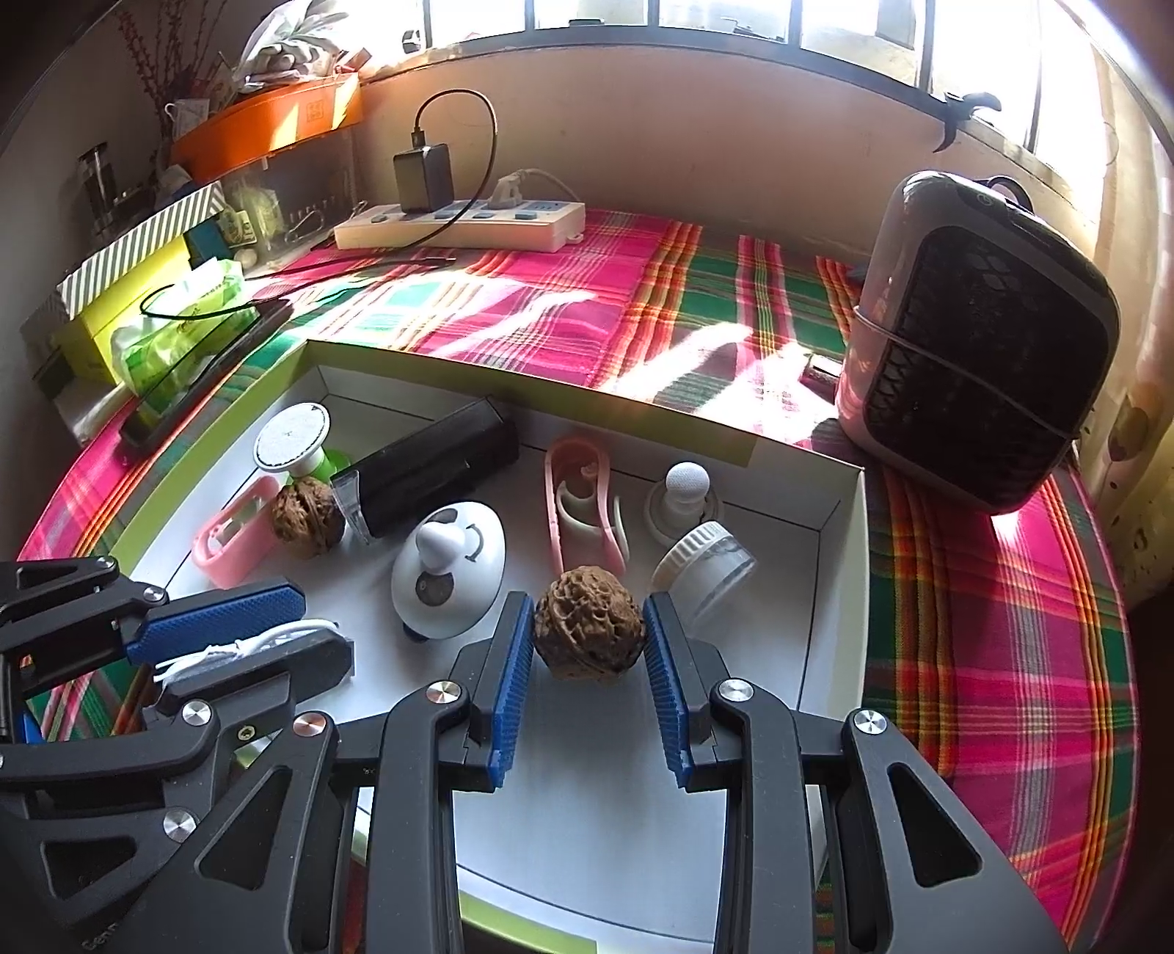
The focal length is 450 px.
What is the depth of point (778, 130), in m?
0.297
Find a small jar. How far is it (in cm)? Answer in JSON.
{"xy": [709, 562], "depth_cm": 11.3}
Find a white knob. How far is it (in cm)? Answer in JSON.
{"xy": [687, 492], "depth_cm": 12.3}
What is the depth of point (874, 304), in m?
0.136
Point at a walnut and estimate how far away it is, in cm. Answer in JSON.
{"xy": [589, 635], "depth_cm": 10.1}
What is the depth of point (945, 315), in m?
0.112
